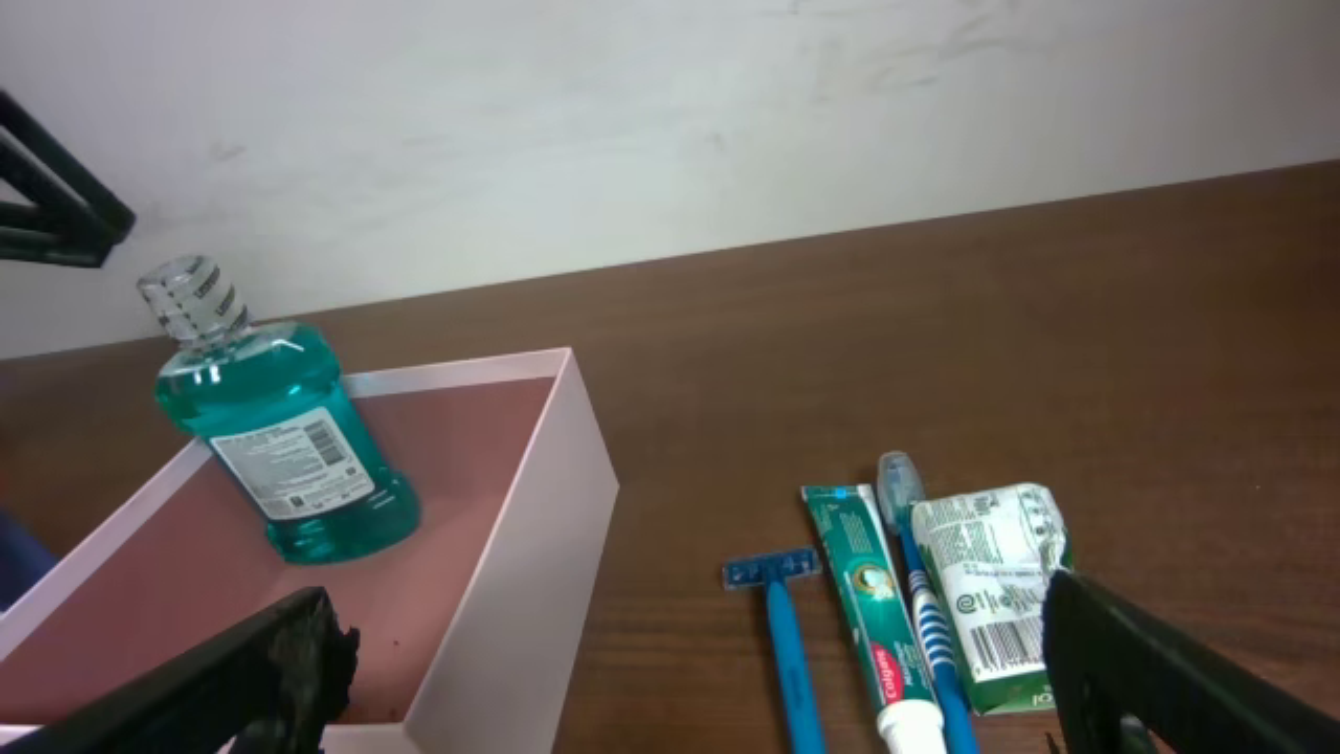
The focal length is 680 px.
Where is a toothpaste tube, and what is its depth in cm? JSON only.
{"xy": [909, 721], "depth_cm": 21.9}
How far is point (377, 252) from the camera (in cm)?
67.5
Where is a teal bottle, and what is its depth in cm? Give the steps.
Position in the image: (248, 390)
Edge pixels: (160, 269), (382, 547)
Apparent span = sqrt((382 - 160)^2 + (547 - 269)^2) = 356 px
Physical span: about 16.2 cm
Depth = focal length * physical span / apparent span = 680 * 16.2 / 356 = 30.9 cm
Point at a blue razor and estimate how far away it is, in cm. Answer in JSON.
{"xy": [765, 572], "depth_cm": 29.5}
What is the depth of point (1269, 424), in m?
0.317
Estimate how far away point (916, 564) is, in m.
0.277
